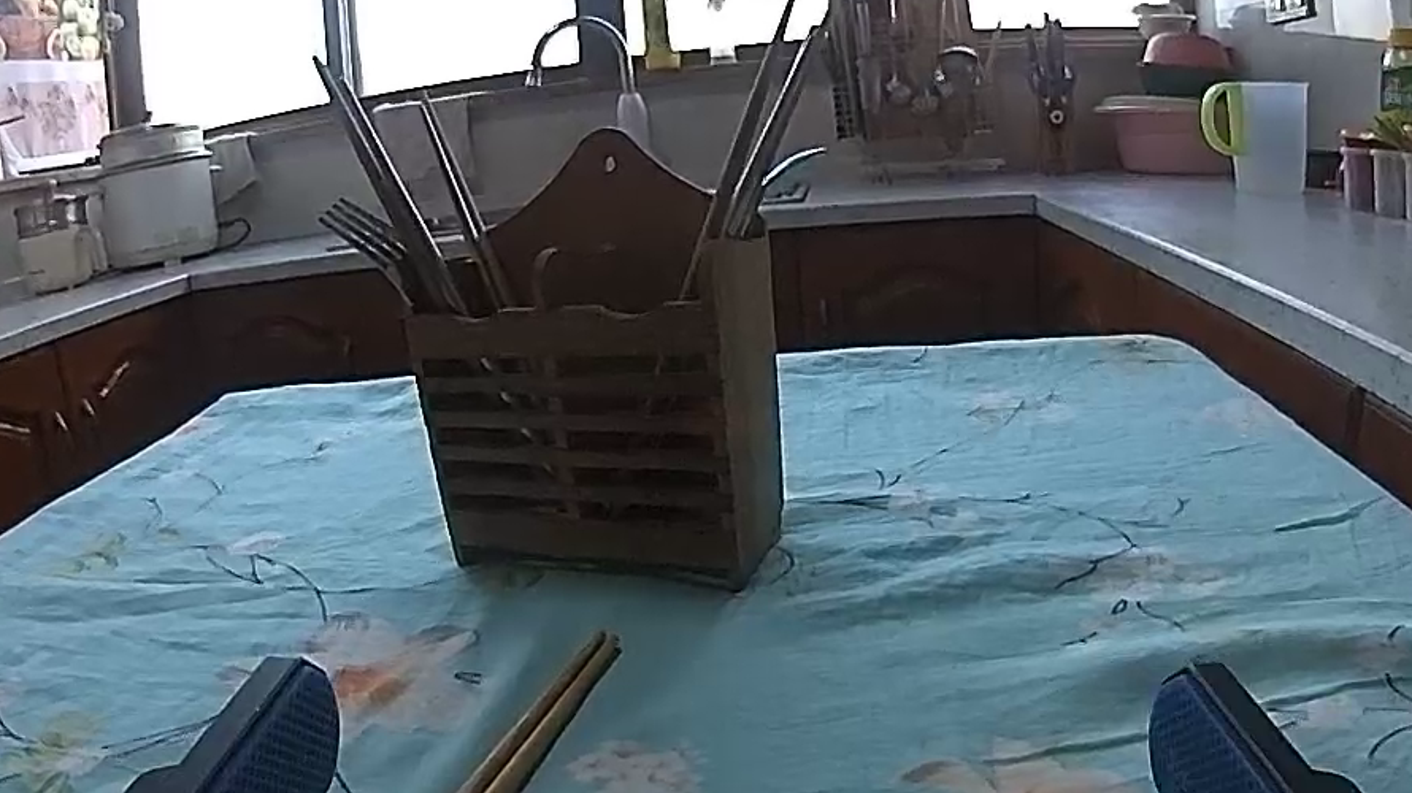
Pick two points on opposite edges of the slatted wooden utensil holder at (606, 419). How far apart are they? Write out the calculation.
True size ≈ 19.0 cm
Edges: (581, 143), (602, 567)
Size in the image = √((602 - 581)² + (567 - 143)²) = 425 px
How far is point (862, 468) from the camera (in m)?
0.50
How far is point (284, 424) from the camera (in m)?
0.68
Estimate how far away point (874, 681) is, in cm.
31.1
